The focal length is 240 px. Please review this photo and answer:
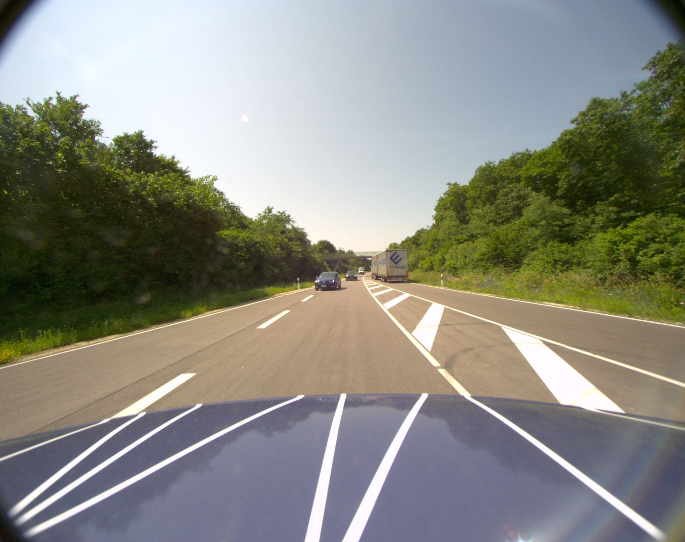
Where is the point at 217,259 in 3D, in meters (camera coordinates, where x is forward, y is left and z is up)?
(18.66, 9.84, 1.07)

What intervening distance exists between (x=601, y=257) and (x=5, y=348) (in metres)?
23.1

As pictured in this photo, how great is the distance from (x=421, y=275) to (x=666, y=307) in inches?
1004

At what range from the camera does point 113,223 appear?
12.3 metres

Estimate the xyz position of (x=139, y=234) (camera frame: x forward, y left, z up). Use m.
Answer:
(14.25, 12.08, 2.33)

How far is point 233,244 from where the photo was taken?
67.2ft

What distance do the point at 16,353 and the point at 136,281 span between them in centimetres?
724

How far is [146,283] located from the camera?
1265 centimetres

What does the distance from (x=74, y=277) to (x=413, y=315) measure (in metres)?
13.7

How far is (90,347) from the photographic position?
6.57 meters

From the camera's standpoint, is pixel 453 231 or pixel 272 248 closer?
pixel 272 248

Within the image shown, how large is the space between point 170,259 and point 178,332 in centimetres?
853

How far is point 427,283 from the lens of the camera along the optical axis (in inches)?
1020

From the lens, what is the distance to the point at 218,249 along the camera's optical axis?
16951 mm

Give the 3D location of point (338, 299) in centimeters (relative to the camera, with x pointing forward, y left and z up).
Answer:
(1403, 32, -151)

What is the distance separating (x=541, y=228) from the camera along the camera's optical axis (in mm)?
21634

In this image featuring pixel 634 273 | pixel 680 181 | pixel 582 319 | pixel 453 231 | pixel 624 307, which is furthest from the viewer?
pixel 453 231

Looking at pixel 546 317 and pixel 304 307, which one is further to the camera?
pixel 304 307

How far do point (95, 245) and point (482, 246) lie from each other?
29193 millimetres

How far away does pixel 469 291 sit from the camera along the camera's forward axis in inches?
675

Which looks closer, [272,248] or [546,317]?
[546,317]

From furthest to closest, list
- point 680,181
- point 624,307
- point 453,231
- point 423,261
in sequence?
point 423,261 > point 453,231 > point 680,181 > point 624,307

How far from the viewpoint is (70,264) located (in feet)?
31.8
